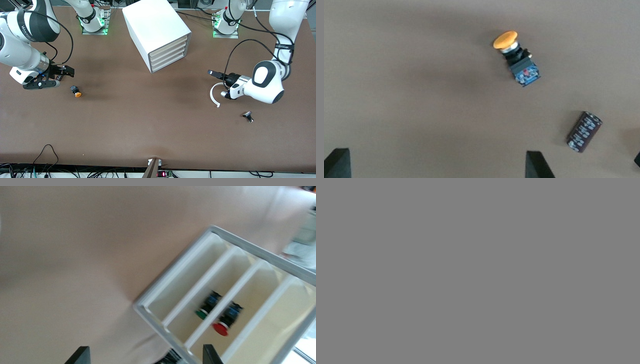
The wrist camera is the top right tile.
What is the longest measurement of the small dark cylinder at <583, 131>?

I make the small dark cylinder at <583, 131> about 6.5 cm.

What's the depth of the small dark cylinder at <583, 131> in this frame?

I'd estimate 47.3 cm.

